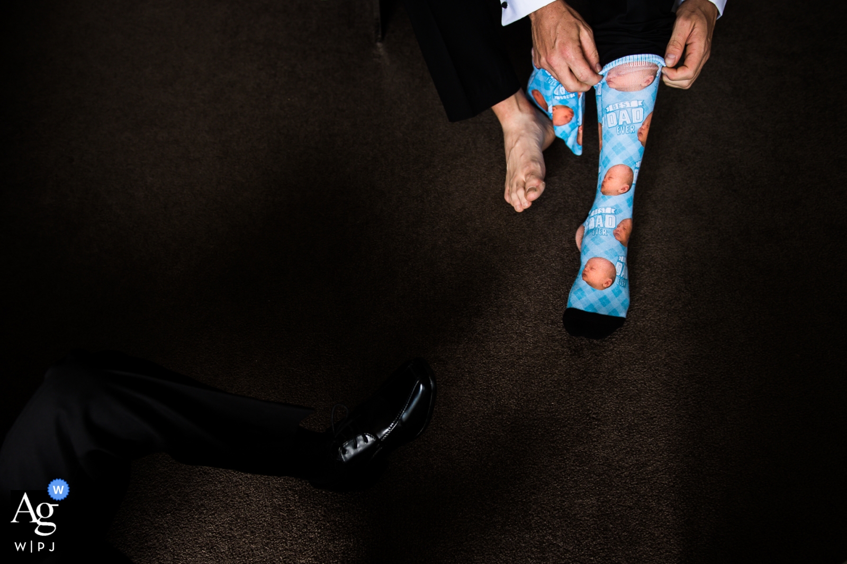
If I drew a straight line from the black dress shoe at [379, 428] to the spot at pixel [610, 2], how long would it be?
My estimate is 81.9 centimeters.
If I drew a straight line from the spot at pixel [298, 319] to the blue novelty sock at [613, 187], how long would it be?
My estimate is 63.3 centimeters.
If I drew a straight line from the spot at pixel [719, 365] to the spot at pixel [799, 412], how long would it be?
My estimate is 14.1 centimeters.
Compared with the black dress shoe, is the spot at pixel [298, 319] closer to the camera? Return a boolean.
false
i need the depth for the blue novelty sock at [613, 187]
I'd say 107.5 centimeters.
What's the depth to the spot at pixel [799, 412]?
The camera is 100.0 centimeters from the spot at pixel [799, 412].
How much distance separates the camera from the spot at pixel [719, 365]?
Roughly 104.1 centimeters.
